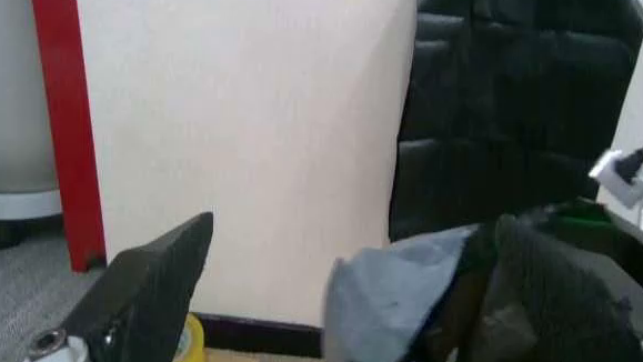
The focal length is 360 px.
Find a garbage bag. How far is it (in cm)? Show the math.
Position in the image: (528, 48)
Opposite edges: (409, 86), (619, 114)
Size in the image = sqrt((619 - 409)**2 + (114 - 86)**2) = 212 px
Real size ~ 27.8 cm
Distance from the camera = focal length * real size / size in the image = 360 * 27.8 / 212 = 47.2 cm
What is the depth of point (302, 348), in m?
0.637
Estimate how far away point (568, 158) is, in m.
0.495
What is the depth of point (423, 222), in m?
0.530
